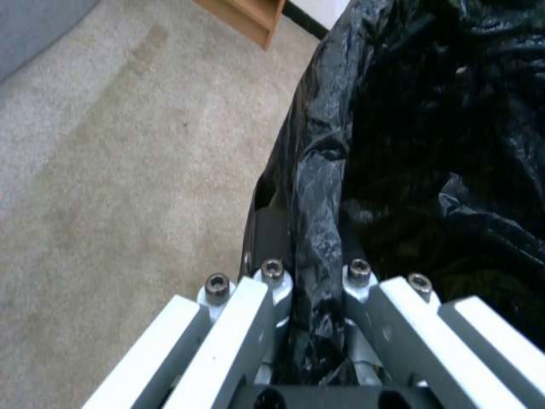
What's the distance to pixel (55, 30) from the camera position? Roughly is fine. 54cm
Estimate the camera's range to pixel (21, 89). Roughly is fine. 49cm
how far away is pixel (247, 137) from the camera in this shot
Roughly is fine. 71cm
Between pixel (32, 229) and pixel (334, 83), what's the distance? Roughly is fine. 47cm
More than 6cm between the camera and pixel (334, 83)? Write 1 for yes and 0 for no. 1
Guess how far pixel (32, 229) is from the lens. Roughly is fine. 40cm
